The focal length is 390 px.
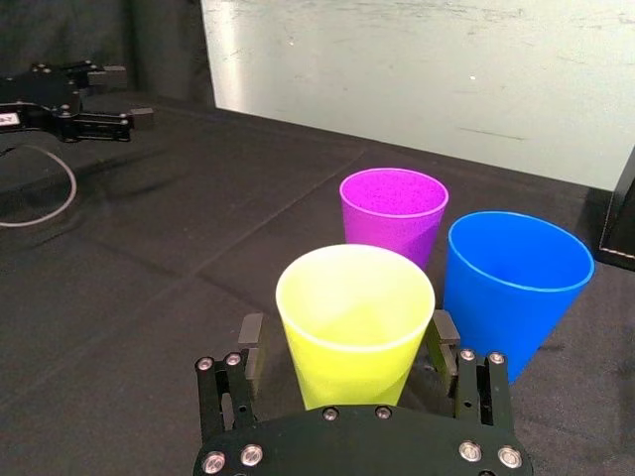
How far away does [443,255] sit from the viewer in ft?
1.040

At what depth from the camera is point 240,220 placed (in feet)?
1.194

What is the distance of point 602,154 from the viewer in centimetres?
60.8

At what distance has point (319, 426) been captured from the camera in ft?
0.390

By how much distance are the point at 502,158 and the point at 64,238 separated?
676 mm

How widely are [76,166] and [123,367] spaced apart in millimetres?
352

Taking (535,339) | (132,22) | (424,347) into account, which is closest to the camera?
(535,339)

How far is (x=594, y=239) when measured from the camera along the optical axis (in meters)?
0.332

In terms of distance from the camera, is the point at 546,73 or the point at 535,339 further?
the point at 546,73

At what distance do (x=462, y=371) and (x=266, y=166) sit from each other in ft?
1.207

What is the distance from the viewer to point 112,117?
1.074ft

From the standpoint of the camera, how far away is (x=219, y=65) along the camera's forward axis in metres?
1.007

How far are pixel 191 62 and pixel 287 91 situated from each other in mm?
218

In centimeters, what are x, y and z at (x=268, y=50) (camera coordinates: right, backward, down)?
(-12.2, -89.4, -44.7)

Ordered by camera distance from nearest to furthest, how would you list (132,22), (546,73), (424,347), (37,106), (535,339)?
1. (535,339)
2. (424,347)
3. (37,106)
4. (546,73)
5. (132,22)

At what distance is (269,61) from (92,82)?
607mm

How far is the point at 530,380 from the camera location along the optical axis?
0.216m

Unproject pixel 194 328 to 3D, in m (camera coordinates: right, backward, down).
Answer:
(-0.081, -0.251, 0.054)

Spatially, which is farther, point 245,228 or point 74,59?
point 74,59

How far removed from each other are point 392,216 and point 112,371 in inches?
7.17

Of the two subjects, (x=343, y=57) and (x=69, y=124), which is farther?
(x=343, y=57)

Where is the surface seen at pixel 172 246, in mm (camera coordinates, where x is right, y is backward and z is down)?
(-126, -330, 2)

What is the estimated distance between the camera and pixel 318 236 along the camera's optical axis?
340 millimetres
